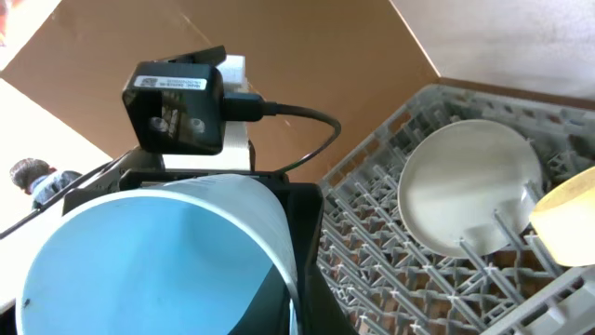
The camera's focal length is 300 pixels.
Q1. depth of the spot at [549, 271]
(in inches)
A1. 13.4 in from the camera.

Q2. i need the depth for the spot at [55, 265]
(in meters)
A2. The depth is 0.083 m.

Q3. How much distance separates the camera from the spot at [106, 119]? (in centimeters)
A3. I'd say 77.2 cm.

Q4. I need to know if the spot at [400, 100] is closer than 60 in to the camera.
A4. yes

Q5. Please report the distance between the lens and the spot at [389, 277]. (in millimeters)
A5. Its depth is about 492 mm.

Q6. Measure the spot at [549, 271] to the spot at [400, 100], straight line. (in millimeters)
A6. They're about 613 mm apart.

